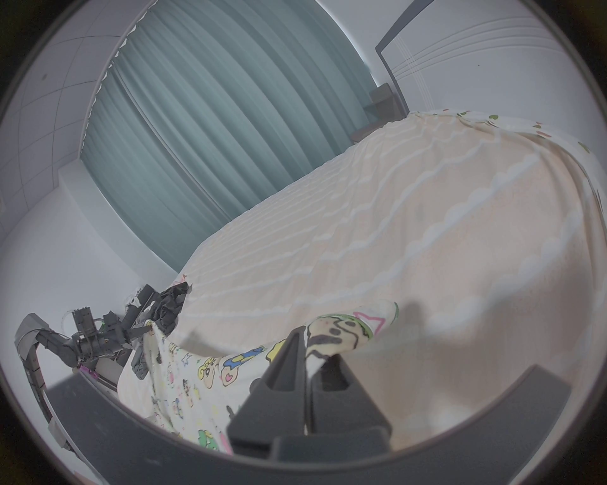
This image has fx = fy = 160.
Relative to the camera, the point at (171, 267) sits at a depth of 214.4 centimetres.
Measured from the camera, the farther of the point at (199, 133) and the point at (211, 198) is the point at (211, 198).
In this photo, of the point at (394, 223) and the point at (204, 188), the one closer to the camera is the point at (394, 223).
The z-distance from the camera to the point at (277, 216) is 67.1 centimetres.
